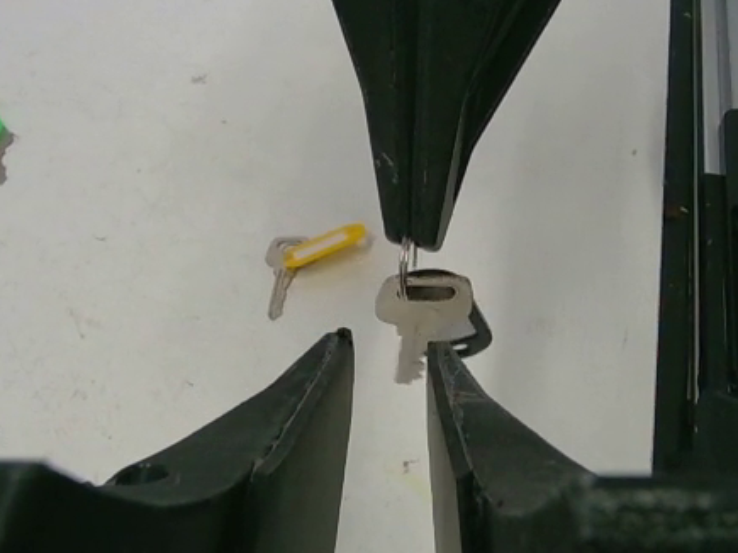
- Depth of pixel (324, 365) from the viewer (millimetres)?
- 122 millimetres
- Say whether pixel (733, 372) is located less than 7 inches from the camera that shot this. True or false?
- false
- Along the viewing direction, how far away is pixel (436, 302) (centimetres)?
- 16.9 centimetres
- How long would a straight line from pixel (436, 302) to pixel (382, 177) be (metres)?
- 0.036 metres
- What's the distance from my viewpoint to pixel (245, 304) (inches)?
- 14.2 inches
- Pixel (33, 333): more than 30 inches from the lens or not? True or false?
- false
